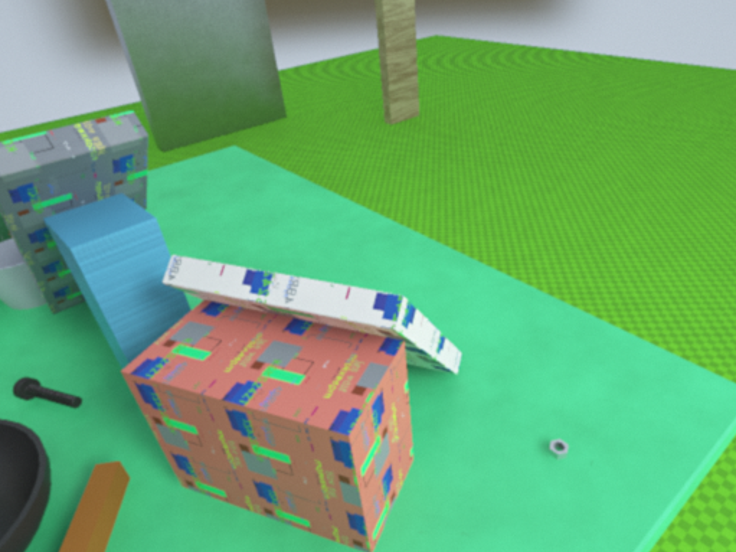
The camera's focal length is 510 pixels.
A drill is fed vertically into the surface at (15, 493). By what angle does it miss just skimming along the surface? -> 56°
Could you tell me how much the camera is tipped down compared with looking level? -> 33°
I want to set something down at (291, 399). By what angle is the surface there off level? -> 0°
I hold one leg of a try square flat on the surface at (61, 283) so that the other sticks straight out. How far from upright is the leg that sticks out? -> 47°
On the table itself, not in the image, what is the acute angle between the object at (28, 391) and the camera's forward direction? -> 63°
